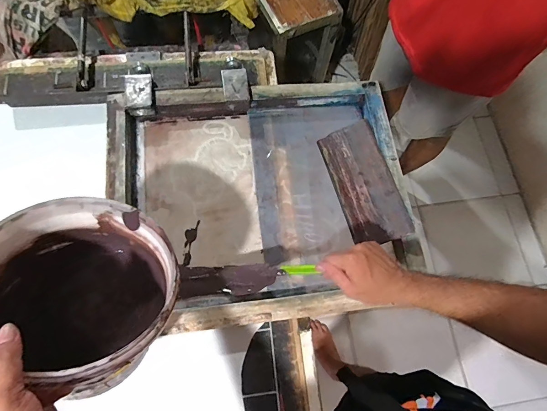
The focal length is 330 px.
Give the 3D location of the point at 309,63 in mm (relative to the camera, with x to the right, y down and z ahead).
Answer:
(161, -637, 1488)

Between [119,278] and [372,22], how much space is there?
4.746ft

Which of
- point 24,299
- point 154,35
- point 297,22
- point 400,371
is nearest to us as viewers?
point 24,299

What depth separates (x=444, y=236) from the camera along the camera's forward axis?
1432 mm

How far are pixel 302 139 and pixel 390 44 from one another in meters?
0.490

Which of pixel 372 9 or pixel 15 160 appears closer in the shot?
pixel 15 160

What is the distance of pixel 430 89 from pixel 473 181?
3.003 feet

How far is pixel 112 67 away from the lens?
73.0 centimetres

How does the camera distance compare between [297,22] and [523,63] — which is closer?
[523,63]

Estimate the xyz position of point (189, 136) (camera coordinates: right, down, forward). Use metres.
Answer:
(-0.177, -0.144, 0.693)

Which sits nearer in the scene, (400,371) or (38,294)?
(38,294)

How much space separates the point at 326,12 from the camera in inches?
41.61

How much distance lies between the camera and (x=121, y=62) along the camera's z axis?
0.738 m

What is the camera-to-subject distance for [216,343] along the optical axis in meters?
0.568

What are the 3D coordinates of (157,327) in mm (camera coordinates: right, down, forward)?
(-122, 127, 345)

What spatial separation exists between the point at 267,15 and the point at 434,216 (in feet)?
3.457

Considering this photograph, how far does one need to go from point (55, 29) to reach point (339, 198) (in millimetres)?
842

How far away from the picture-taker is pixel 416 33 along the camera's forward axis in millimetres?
767

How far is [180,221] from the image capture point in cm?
63.3

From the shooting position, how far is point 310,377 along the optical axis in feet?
1.873

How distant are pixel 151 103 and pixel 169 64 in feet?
0.445

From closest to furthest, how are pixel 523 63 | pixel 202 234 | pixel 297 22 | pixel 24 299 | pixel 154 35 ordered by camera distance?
1. pixel 24 299
2. pixel 202 234
3. pixel 523 63
4. pixel 297 22
5. pixel 154 35

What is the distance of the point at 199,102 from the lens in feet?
2.244
